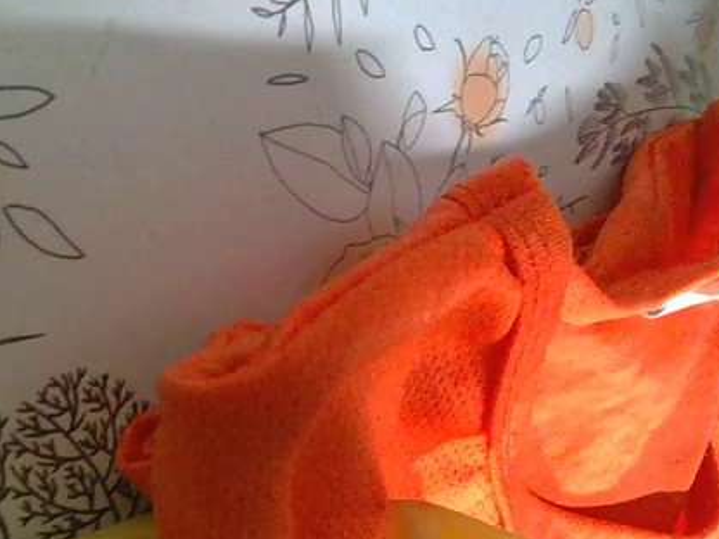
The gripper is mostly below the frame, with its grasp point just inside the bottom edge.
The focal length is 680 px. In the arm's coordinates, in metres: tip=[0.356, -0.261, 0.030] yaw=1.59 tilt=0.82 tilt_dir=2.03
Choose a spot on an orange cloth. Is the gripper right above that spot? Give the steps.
Orange cloth: pixel (310, 463)
Spot straight below the gripper: (293, 537)
Error right in the image ≈ -0.004 m
Error up in the image ≈ 0.014 m
Image right, in the arm's axes = (cos(yaw), sin(yaw)) = (cos(1.59), sin(1.59)) = (-0.019, 1.000)
Image up, in the arm's axes = (-sin(yaw), cos(yaw)) = (-1.000, -0.019)
Move = error right * image right + error up * image up = -0.004 * (-0.019, 1.000) + 0.014 * (-1.000, -0.019) = (-0.014, -0.004) m
New position = tip + move = (0.356, -0.261) + (-0.014, -0.004) = (0.342, -0.265) m
Length of the move = sqrt((-0.014)^2 + (-0.004)^2) = 0.015 m
Lined up (within 0.02 m)? 0.015 < 0.02, so yes
